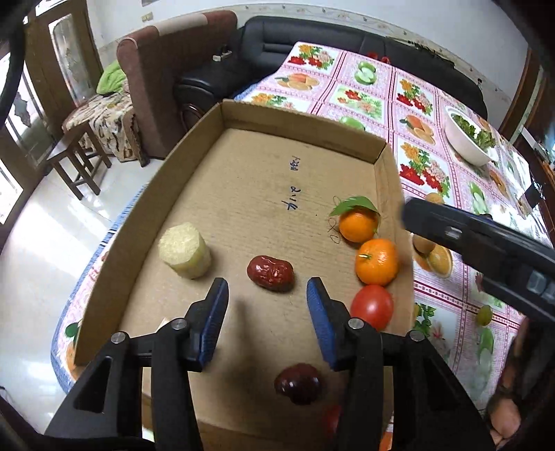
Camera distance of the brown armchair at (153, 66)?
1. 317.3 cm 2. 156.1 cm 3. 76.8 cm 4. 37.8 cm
3

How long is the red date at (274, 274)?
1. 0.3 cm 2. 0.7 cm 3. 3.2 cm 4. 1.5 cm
3

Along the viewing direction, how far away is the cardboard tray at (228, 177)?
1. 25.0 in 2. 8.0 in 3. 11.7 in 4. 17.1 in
2

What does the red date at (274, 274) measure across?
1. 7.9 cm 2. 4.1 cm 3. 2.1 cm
3

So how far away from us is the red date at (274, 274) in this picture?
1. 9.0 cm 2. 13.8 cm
2

